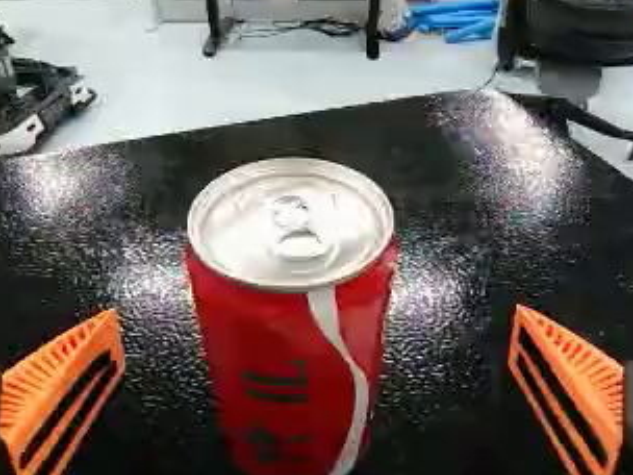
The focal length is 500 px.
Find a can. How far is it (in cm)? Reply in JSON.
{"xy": [286, 340], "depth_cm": 12.1}
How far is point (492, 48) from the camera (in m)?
2.691
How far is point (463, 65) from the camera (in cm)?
251.5
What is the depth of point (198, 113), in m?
2.120
